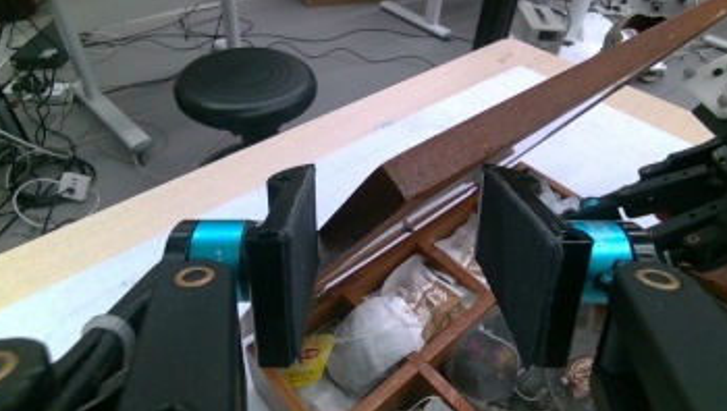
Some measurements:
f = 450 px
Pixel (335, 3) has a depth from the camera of 248 cm.
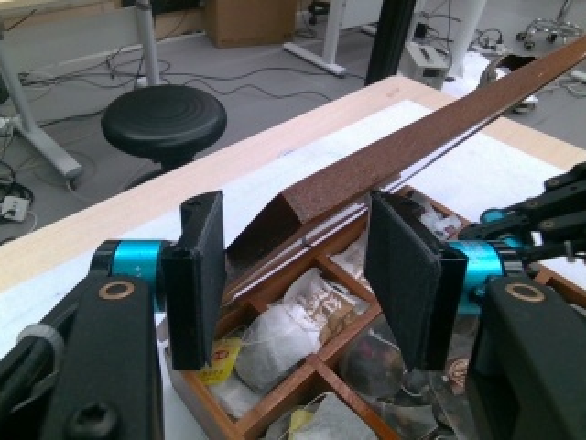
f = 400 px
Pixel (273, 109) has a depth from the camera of 193 cm.
